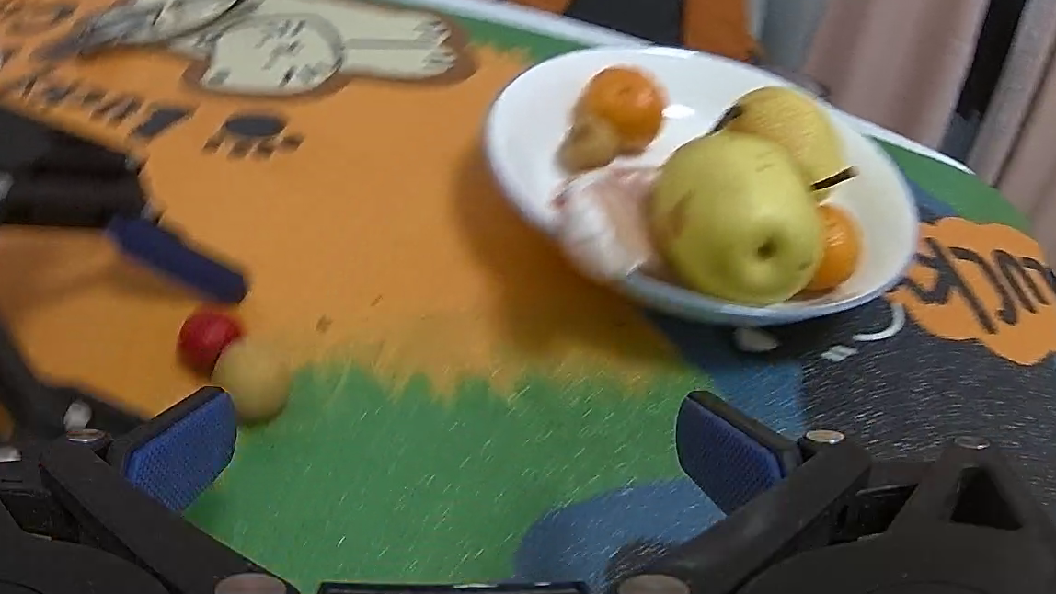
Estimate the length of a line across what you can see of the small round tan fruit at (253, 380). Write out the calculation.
True size ≈ 2.8 cm
Edges: (228, 346), (278, 414)
Apparent size = √((278 - 228)² + (414 - 346)²) = 84 px
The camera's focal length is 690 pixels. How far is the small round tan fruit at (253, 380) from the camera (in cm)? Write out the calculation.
Depth = focal length · true size / apparent size = 690 · 2.8 / 84 = 23.0 cm
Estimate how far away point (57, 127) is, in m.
0.235
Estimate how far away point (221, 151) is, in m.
0.350
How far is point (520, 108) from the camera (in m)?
0.324
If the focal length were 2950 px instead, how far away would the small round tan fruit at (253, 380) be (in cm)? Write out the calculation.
Depth = focal length · true size / apparent size = 2950 · 2.8 / 84 = 98.3 cm
